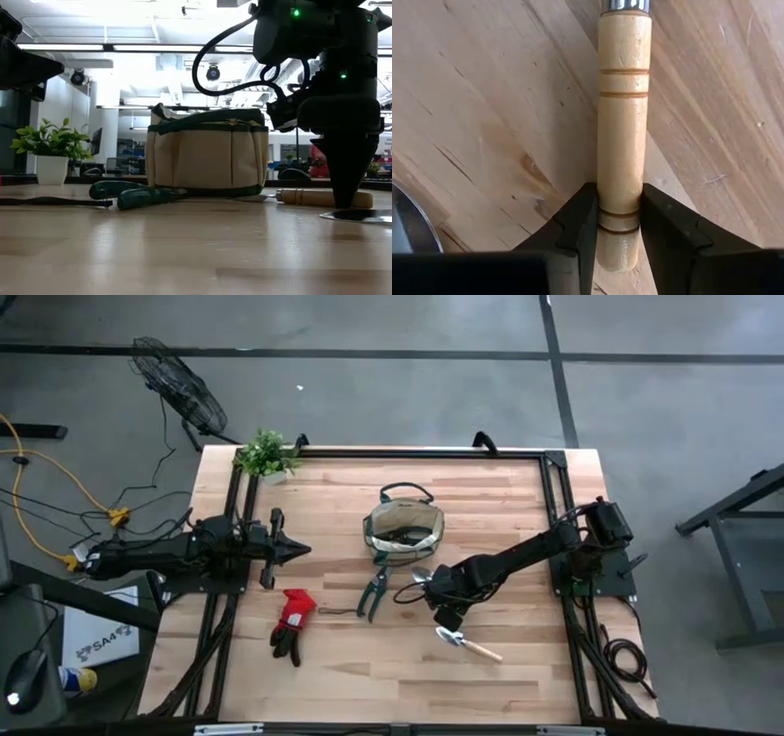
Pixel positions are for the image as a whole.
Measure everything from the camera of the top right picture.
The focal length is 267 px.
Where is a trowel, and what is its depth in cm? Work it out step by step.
Position in the image: (622, 123)
Edge pixels: (597, 135), (645, 136)
Size in the image = √((645 − 597)² + (136 − 135)²) = 48 px
True size ≈ 1.7 cm
Distance = focal length × true size / size in the image = 267 × 1.7 / 48 = 9.5 cm
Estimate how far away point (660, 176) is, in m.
0.11
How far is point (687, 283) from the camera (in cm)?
6.4
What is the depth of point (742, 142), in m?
0.11
